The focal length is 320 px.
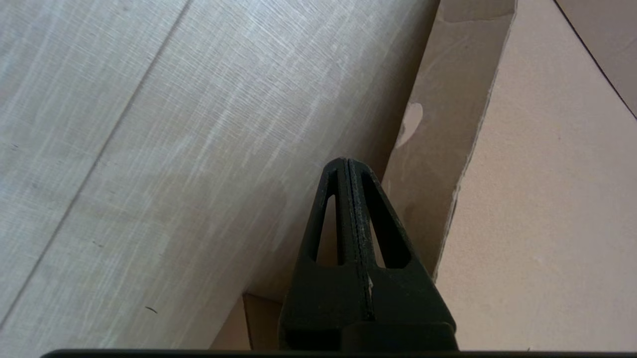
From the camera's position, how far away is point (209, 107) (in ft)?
0.544

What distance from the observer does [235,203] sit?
0.617 ft

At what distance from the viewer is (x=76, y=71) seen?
141mm

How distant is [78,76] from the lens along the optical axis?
14.2 centimetres

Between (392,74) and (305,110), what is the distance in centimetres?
6.2

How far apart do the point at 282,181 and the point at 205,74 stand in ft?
0.238

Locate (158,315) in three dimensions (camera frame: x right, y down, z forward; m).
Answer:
(-0.098, 0.080, 0.194)

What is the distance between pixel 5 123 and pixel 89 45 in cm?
4.9

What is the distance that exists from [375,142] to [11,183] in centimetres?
19.2

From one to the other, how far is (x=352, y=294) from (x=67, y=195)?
15.5 centimetres

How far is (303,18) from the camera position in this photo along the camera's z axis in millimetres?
170

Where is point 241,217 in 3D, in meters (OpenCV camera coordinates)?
(-0.047, 0.020, 0.192)

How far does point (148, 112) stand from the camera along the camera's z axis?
15.6cm

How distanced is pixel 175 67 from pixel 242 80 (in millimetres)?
32

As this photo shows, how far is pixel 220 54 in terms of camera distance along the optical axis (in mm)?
160

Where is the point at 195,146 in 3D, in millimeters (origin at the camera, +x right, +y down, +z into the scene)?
(-65, -20, 170)

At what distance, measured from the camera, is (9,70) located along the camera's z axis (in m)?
0.133

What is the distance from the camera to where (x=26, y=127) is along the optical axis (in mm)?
141
